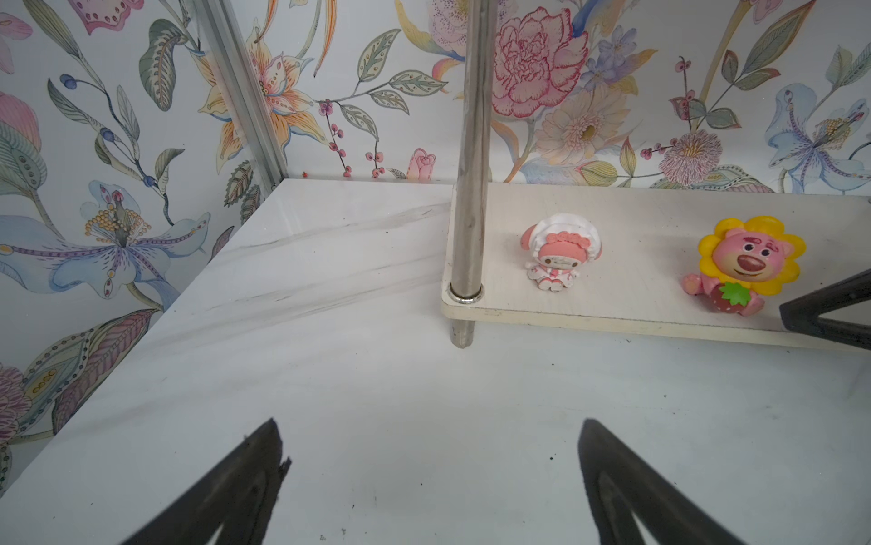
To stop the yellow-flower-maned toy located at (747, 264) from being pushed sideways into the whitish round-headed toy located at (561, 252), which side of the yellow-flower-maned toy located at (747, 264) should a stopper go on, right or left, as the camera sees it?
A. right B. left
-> B. left
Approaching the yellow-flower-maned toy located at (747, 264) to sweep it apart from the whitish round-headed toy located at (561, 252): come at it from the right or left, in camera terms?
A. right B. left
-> B. left
